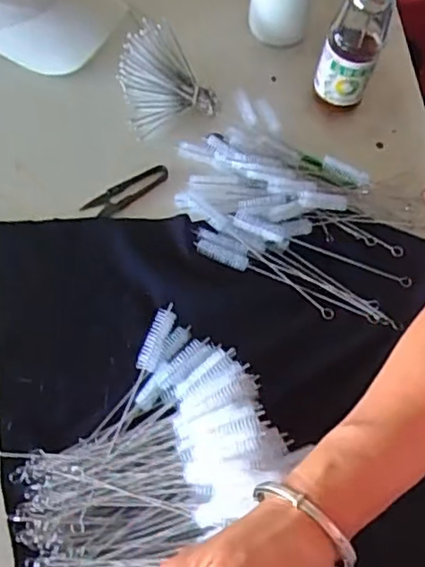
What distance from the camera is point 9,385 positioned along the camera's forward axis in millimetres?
565

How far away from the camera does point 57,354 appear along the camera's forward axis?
1.926ft

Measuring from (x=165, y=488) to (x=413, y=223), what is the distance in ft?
1.26

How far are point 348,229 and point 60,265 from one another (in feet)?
0.97

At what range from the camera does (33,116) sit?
31.19 inches

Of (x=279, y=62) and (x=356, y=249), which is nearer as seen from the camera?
(x=356, y=249)

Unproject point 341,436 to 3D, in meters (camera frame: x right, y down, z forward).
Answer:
(0.063, 0.076, 0.302)

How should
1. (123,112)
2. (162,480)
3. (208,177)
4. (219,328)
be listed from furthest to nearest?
(123,112) > (208,177) > (219,328) > (162,480)

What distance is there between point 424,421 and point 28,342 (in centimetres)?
39.8

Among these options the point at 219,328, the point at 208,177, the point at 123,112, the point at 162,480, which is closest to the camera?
the point at 162,480

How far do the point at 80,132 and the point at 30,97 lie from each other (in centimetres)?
7.5

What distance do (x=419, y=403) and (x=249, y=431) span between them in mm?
159

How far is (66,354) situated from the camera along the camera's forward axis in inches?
23.13

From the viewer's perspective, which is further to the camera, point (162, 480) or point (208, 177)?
point (208, 177)

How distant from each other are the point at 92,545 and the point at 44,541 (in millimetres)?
39

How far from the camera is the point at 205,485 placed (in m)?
0.44

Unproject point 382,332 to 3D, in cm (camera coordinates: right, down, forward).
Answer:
(16.6, 4.8, 60.6)

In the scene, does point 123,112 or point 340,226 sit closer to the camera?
point 340,226

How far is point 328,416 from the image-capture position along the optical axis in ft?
1.90

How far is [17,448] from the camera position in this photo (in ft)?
1.75

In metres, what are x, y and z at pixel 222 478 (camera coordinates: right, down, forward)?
(0.007, 0.139, 0.436)

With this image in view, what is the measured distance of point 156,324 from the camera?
52.1 centimetres

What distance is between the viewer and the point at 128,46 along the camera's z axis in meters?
0.71
